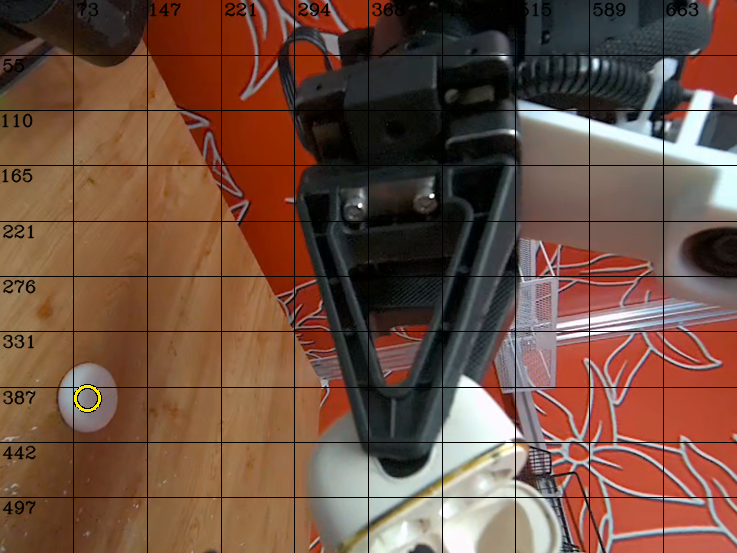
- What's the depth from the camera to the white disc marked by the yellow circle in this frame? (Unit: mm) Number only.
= 348
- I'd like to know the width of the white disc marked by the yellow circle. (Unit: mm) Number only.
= 44
